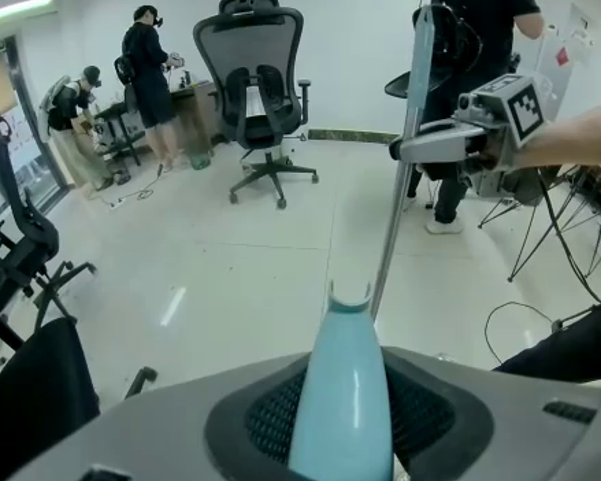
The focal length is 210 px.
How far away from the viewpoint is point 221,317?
2.863ft

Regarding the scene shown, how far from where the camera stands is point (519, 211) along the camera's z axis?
44.09 inches

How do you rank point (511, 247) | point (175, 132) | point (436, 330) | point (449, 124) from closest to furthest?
point (449, 124), point (436, 330), point (511, 247), point (175, 132)

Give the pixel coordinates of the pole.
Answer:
(397, 182)

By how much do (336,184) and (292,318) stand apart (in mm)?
1056

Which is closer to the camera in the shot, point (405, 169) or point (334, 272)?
point (405, 169)

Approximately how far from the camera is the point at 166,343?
80.2 cm

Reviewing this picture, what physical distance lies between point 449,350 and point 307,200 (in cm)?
118.0

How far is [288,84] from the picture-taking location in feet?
3.261

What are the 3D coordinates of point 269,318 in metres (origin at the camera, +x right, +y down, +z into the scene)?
(-0.138, 0.325, 0.844)

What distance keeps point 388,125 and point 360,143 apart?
0.366 m

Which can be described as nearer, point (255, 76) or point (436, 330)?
point (436, 330)

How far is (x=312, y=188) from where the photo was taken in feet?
4.930

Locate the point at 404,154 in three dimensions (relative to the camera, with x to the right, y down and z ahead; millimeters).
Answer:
(112, -98, 200)

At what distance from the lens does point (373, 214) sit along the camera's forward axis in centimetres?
123.2

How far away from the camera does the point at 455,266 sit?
0.882 m

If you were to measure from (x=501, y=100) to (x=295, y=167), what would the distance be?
4.825 feet

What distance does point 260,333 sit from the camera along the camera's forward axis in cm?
80.3
